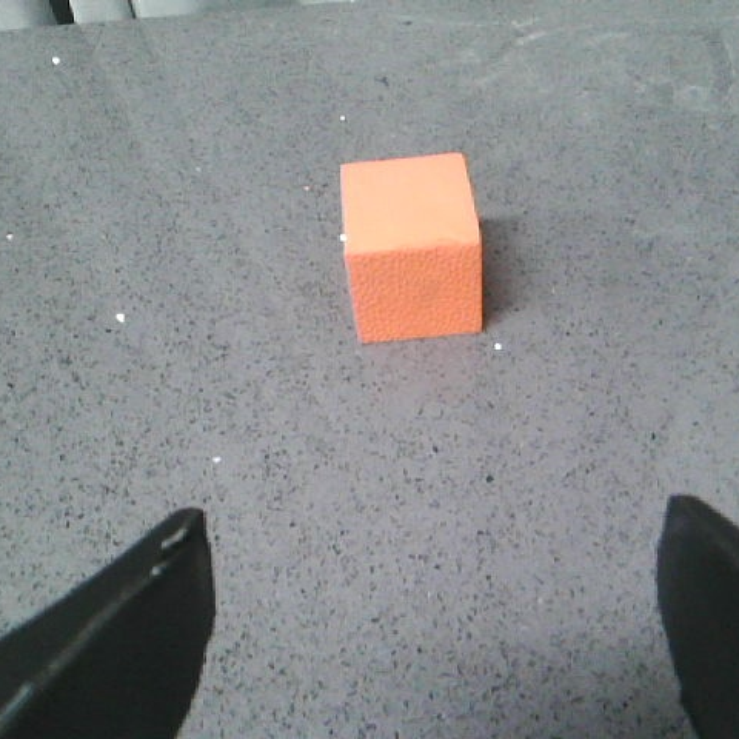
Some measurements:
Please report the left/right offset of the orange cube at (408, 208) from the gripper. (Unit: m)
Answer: The lateral offset of the orange cube at (408, 208) from the gripper fingertips is 0.015 m to the left.
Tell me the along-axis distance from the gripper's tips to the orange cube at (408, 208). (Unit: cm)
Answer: In the pointing direction, the distance still to close between the jaws and the orange cube at (408, 208) is 23.9 cm.
